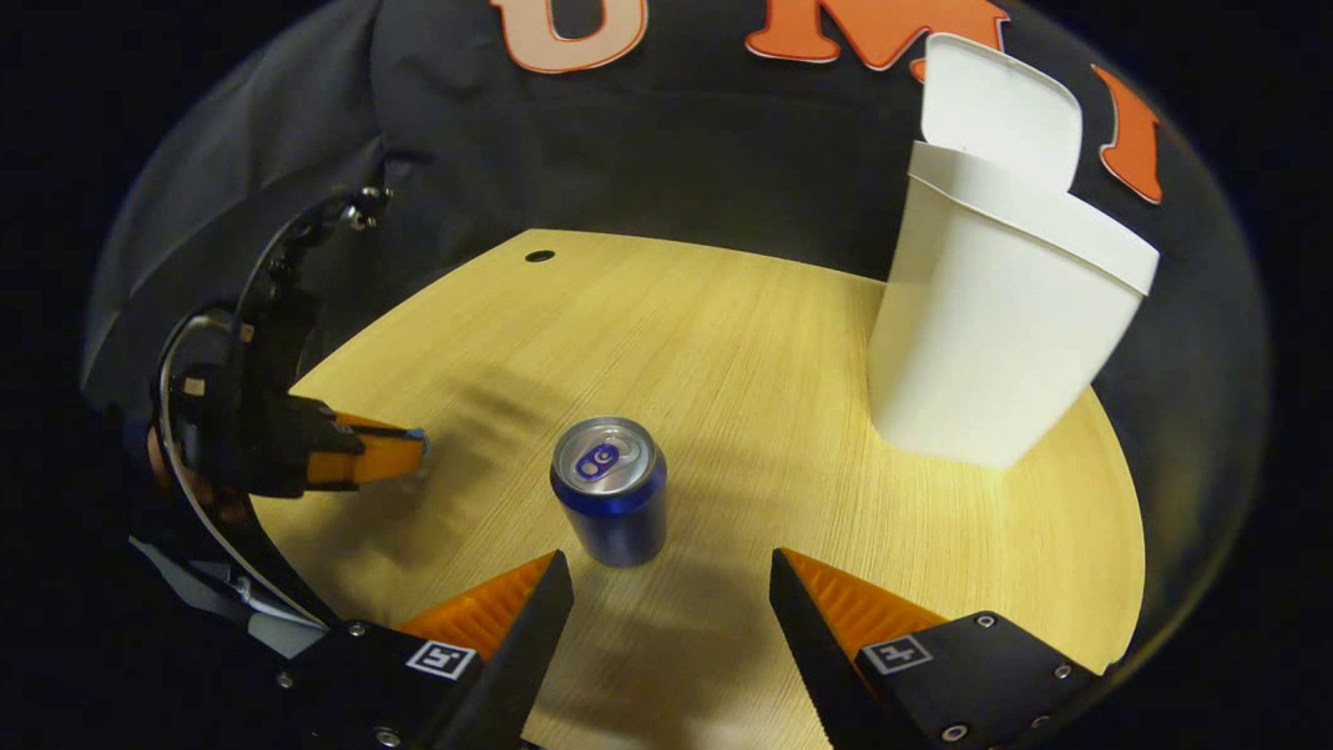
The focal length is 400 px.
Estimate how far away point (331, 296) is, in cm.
59.9
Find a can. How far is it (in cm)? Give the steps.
Pixel: (607, 462)
Opposite edges: (554, 491), (664, 491)
Span in the image = 664 − 554 = 110 px
Real span ≈ 5.0 cm
Distance from the camera = focal length × real span / span in the image = 400 × 5.0 / 110 = 18.2 cm
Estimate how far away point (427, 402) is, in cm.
35.1
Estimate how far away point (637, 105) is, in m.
0.429
